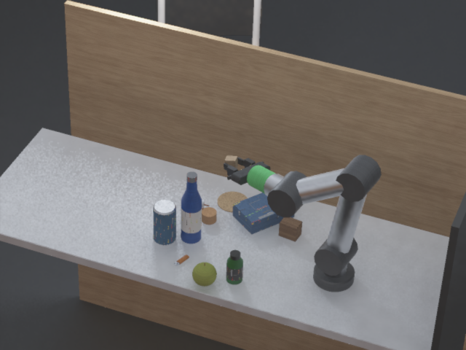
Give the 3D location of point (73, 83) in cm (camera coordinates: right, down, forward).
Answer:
(-52.3, -30.1, 459.7)

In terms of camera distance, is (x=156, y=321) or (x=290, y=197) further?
(x=156, y=321)

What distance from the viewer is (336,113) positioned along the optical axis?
14.000ft

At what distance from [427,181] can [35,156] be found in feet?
3.986

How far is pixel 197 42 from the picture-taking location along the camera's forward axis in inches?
169.65

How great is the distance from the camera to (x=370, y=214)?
14.589ft

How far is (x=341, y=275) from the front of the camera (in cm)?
390.4

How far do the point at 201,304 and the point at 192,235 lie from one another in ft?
3.254

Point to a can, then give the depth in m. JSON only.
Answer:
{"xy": [164, 222], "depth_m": 3.984}

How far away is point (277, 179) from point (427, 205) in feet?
2.522

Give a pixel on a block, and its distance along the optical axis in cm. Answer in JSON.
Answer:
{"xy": [290, 228], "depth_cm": 405.0}

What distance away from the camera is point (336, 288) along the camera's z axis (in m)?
3.895

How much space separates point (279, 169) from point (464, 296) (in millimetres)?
810

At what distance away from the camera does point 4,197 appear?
4.191 m

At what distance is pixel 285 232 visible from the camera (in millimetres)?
4068

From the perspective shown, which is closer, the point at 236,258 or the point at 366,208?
the point at 236,258

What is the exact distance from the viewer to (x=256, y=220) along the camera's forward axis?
13.358ft

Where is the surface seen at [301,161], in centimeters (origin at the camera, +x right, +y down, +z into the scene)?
(21.8, -4.3, 442.8)

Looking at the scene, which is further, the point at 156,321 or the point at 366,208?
the point at 156,321
